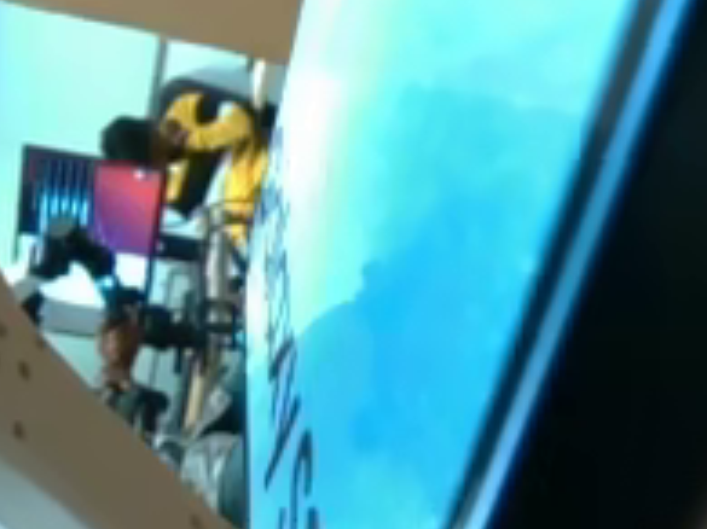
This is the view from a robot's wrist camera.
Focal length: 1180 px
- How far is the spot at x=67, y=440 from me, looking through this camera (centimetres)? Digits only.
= 34.3
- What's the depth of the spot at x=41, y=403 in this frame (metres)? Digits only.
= 0.337
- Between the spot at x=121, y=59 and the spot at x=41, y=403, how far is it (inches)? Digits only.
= 128.7
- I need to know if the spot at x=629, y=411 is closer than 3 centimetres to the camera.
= No
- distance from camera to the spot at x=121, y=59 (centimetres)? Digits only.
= 348.8
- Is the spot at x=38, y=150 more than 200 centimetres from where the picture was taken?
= Yes
